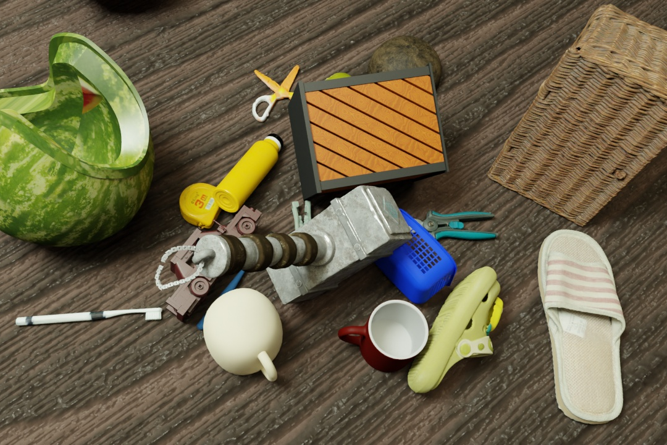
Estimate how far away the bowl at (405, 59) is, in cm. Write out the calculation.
Edge pixels: (370, 58), (442, 72)
Real size across the line of sight ≈ 11.8 cm
Apparent size = √((442 - 370)² + (72 - 58)²) = 73 px
Focal length ≈ 570 px
Depth = focal length × real size / apparent size = 570 × 11.8 / 73 = 92.1 cm
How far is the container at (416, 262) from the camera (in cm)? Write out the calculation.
Edge pixels: (399, 211), (456, 269)
Real size across the line of sight ≈ 10.7 cm
Apparent size = √((456 - 399)² + (269 - 211)²) = 81 px
Depth = focal length × real size / apparent size = 570 × 10.7 / 81 = 75.3 cm
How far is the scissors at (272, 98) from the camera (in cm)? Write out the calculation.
Edge pixels: (259, 71), (259, 122)
Real size across the line of sight ≈ 8.1 cm
Apparent size = 122 - 71 = 51 px
Depth = focal length × real size / apparent size = 570 × 8.1 / 51 = 90.5 cm
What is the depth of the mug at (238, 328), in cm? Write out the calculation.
Edge pixels: (243, 287), (243, 375)
Real size across the line of sight ≈ 10.7 cm
Apparent size = 375 - 287 = 88 px
Depth = focal length × real size / apparent size = 570 × 10.7 / 88 = 69.3 cm
